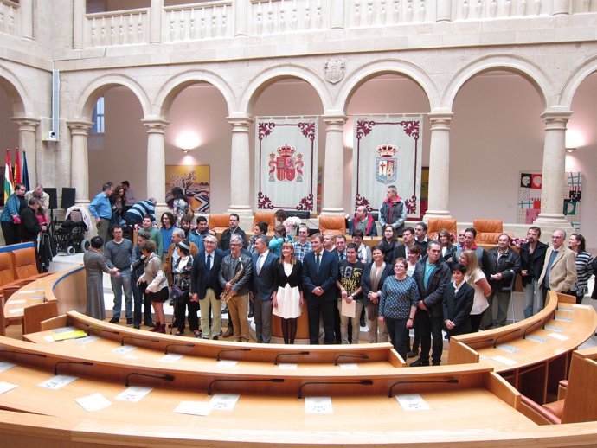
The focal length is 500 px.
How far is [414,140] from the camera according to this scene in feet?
38.5

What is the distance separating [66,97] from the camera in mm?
14234

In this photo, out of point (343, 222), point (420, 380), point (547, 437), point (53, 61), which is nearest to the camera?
point (547, 437)

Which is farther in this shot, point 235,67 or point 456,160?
point 456,160

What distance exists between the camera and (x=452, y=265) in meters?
6.38

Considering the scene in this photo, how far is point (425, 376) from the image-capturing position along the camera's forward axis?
11.4 feet

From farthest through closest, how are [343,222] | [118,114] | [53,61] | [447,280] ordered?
[118,114] → [53,61] → [343,222] → [447,280]

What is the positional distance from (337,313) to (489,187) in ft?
31.6

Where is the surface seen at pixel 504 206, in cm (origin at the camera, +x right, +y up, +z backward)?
(614, 53, -1484)

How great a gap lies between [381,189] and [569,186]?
6175mm

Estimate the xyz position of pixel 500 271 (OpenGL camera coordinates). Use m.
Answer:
(3.10, -0.72, -7.64)

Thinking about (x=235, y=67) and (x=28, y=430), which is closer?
(x=28, y=430)

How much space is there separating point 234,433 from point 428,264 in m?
4.56

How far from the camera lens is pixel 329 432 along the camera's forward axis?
2326mm

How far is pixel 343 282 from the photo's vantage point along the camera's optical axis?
6918 millimetres

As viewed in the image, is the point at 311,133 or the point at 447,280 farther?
the point at 311,133

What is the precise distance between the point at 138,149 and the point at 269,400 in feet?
53.7

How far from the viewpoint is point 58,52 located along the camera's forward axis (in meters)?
14.2

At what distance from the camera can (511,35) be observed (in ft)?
35.6

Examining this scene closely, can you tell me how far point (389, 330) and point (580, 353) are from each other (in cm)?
293

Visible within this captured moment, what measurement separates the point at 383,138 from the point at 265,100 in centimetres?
620

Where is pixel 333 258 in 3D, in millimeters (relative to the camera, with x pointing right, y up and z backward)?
(486, -474, -6906)

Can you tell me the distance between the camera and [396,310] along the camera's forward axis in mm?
6113
